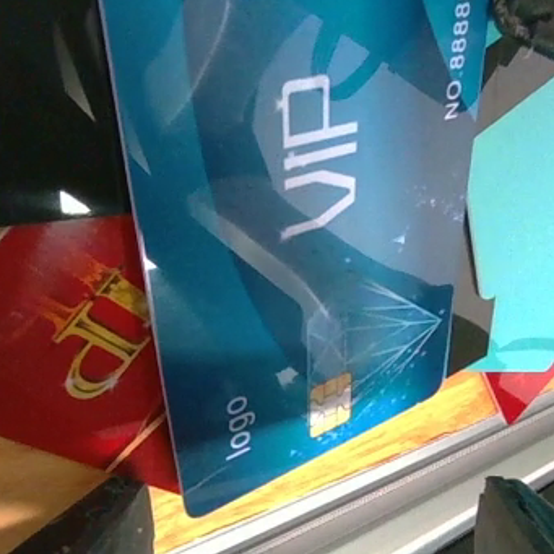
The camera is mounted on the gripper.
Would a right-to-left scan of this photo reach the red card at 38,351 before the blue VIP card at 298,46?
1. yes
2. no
2

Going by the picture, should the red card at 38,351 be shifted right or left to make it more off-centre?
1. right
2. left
2

